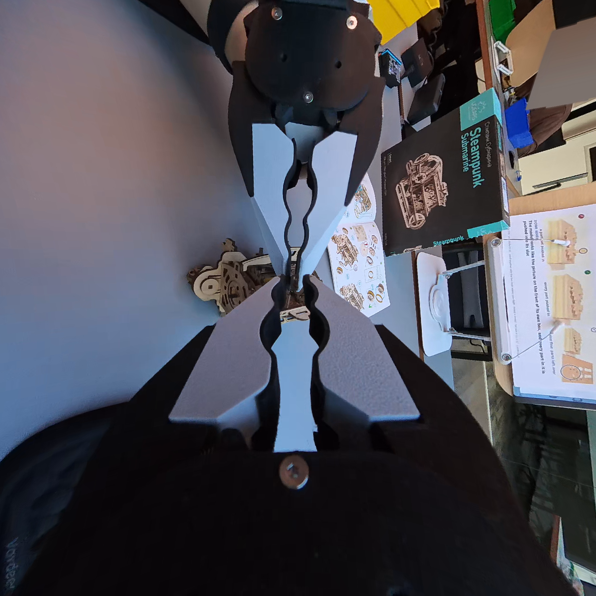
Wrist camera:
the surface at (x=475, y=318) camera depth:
130.3 cm
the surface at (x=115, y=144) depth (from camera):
19.5 cm
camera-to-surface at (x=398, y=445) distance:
5.8 cm
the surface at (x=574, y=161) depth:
322.4 cm
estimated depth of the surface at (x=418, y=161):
41.0 cm
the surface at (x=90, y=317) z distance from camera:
17.8 cm
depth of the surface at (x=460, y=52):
186.3 cm
